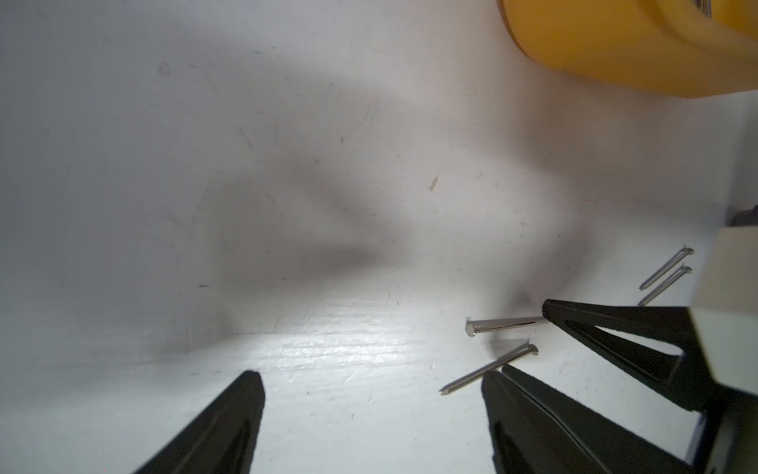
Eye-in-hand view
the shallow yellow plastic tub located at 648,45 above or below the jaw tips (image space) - above
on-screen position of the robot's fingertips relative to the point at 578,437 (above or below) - above
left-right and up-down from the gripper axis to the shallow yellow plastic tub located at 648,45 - 11.2cm to the right; 10.3cm up
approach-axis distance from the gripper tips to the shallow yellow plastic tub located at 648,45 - 6.7cm
